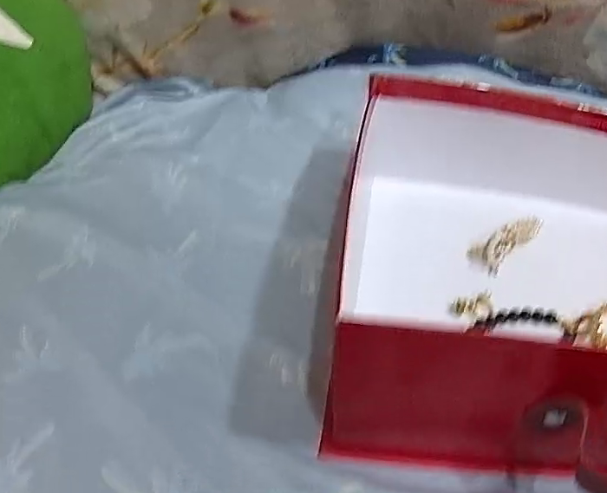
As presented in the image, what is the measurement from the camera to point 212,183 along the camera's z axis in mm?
416

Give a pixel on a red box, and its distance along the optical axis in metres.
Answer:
(538,408), 0.197 metres

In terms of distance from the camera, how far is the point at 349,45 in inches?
20.46

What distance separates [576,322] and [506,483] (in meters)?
0.13

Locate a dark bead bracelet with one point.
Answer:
[516, 319]

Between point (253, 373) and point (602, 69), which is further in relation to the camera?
point (602, 69)

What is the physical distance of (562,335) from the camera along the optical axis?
293 mm

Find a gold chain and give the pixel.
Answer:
(503,241)

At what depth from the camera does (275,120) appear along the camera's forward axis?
473 millimetres

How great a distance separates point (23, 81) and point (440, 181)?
0.41 m

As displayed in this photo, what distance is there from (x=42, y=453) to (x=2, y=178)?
1.076ft

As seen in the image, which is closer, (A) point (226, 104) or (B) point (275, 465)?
(B) point (275, 465)

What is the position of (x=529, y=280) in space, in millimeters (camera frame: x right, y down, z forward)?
(149, 18, 333)

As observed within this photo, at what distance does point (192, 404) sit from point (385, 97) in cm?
24.9

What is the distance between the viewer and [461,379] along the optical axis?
194 millimetres

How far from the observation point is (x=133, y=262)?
354mm

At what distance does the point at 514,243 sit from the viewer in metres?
0.36

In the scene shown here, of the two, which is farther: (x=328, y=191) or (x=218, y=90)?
(x=218, y=90)

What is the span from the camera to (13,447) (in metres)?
0.24

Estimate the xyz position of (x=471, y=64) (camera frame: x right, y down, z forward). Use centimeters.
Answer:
(15.2, -18.1, 47.5)
